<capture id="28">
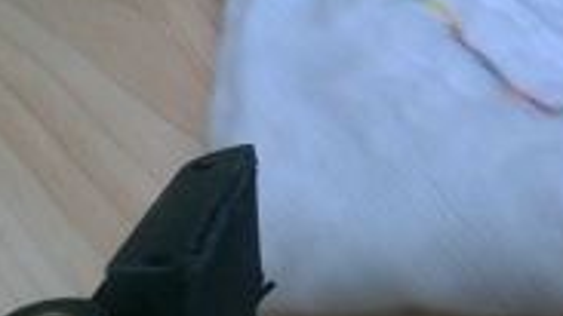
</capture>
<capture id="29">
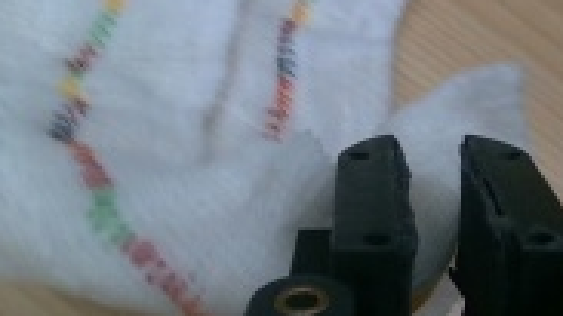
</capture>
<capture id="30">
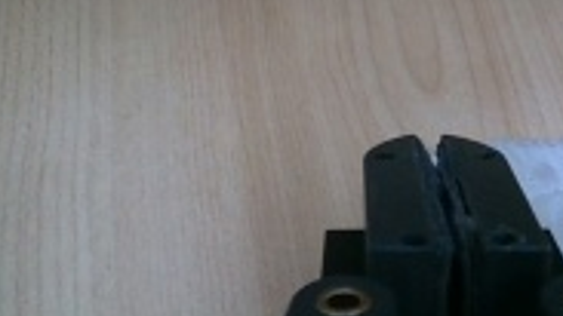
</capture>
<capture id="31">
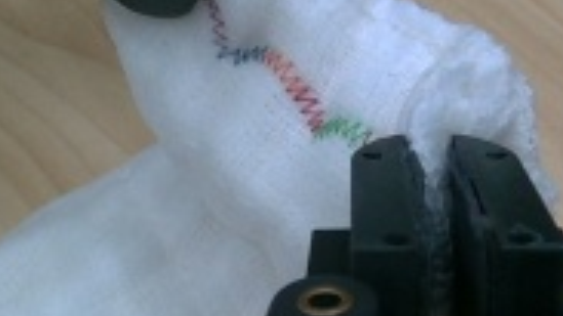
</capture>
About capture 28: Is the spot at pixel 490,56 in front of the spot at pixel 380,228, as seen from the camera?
No.
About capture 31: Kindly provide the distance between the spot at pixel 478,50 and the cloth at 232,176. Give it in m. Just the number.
0.047
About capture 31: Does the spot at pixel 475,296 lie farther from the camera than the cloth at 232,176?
No.
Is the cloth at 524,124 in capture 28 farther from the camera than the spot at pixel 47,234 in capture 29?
Yes.
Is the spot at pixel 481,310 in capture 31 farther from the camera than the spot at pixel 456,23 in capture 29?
No.
